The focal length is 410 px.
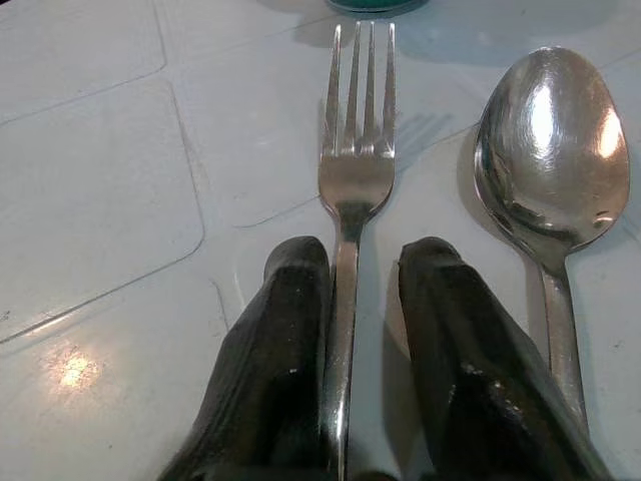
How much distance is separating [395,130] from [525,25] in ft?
0.331

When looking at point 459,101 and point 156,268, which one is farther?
point 459,101

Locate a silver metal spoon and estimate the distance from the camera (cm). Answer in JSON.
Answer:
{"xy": [552, 159], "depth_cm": 11.1}

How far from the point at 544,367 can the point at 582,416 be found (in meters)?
0.035

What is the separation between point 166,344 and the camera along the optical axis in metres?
0.100

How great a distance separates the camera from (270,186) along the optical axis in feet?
0.426

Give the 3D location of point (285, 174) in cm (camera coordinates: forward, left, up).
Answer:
(13.2, 1.2, 1.9)

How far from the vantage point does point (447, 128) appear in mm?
141

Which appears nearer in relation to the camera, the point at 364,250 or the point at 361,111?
the point at 364,250

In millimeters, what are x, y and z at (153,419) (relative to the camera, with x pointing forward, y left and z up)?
(89, 37, -41)

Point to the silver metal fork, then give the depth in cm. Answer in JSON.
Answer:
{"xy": [357, 151], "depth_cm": 13.1}

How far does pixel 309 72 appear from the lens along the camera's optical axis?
17.1cm

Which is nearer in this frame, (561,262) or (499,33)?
(561,262)

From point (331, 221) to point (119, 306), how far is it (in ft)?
0.202

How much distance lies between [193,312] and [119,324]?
19mm

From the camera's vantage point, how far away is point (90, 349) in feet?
0.331

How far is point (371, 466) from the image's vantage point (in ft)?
0.254

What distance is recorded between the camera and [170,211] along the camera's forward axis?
0.127 m

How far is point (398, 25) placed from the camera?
0.192 m
